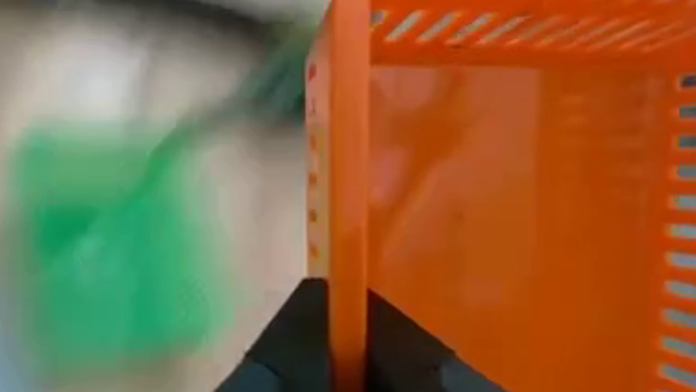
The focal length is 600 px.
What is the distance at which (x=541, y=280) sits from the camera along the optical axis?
20.7 cm

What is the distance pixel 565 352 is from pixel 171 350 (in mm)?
289

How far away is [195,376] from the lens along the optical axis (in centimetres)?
41.2

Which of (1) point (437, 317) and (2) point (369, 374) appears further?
(1) point (437, 317)

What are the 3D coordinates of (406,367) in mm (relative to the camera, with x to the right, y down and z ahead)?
(7, 21, 76)

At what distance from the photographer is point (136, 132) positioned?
0.510m

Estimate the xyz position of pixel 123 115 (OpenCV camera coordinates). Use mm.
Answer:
(-199, -71, 513)

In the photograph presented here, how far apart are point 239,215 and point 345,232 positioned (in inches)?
17.56

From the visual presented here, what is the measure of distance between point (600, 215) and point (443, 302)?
0.062 m

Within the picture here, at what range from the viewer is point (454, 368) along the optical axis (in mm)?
76

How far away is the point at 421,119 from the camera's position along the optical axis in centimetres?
19.6

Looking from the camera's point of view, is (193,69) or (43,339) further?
(193,69)

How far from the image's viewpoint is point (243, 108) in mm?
588

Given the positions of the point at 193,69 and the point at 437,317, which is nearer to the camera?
the point at 437,317

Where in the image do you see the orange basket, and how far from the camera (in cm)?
(348, 261), 8.2 cm

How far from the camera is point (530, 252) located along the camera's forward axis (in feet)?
0.676

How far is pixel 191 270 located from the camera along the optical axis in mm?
458

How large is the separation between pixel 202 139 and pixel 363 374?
49.4 centimetres
